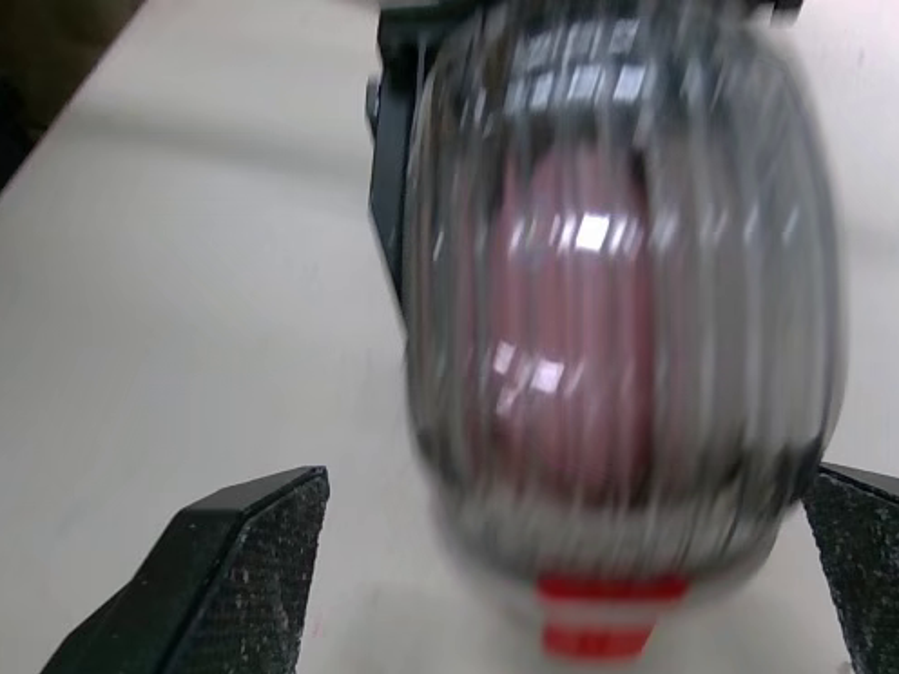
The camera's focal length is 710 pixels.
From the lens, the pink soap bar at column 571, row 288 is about three inches away.
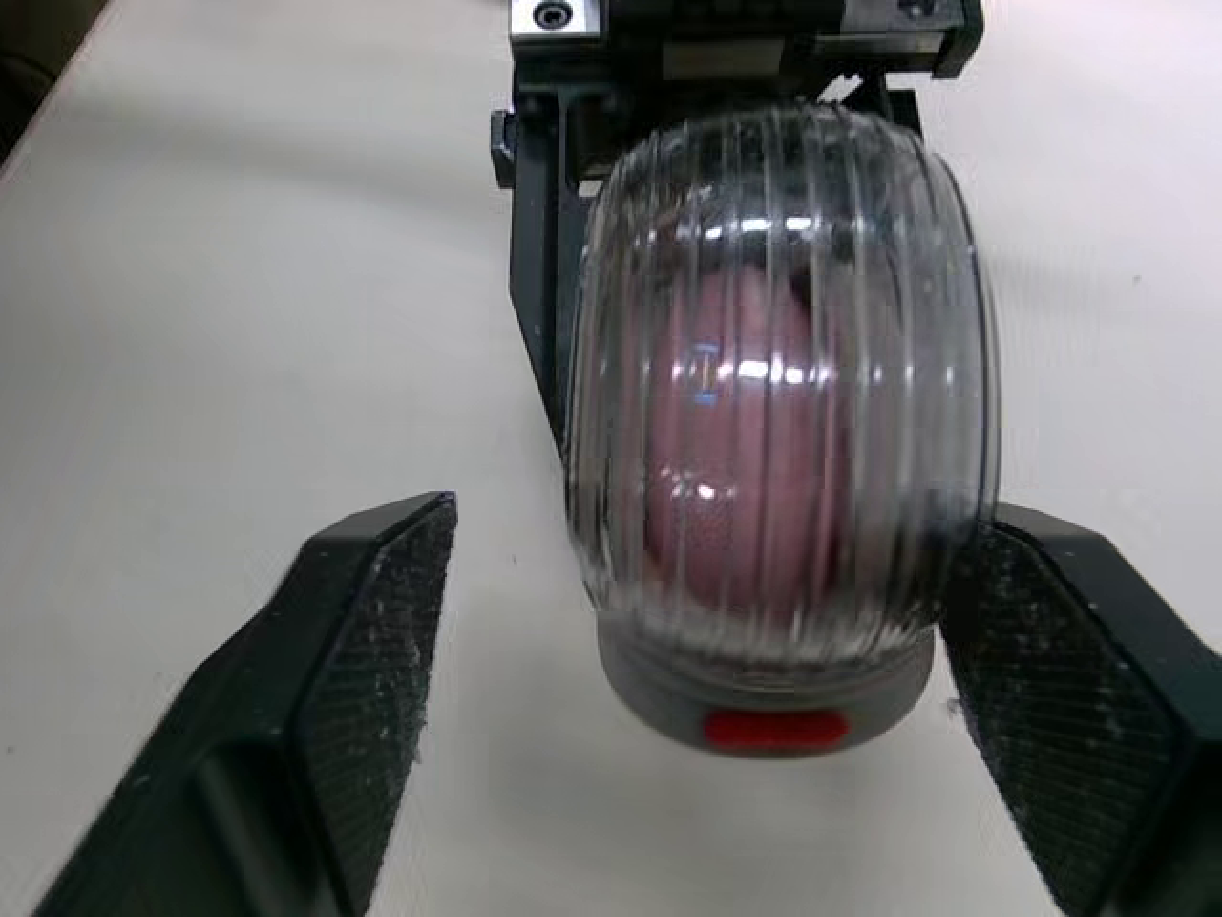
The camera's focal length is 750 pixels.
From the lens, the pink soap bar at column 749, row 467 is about three inches away.
